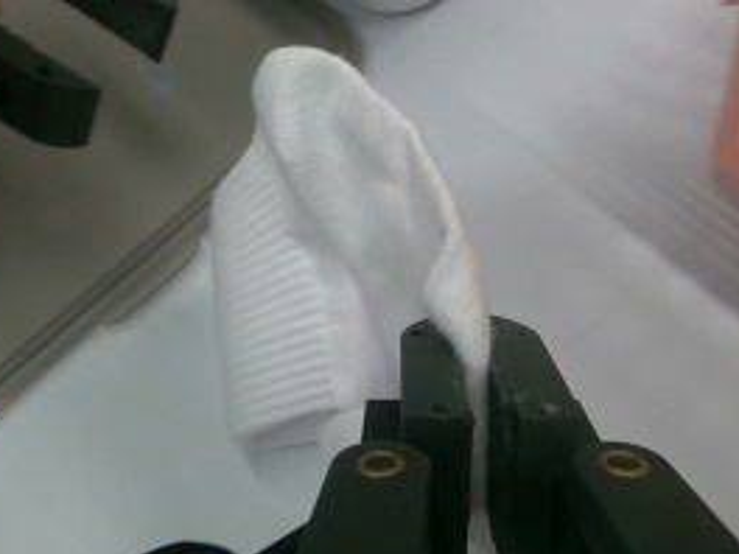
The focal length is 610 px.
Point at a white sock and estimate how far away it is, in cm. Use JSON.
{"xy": [345, 256], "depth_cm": 13.4}
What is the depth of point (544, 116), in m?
0.200
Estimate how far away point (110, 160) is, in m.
0.239
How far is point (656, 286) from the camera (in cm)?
16.9
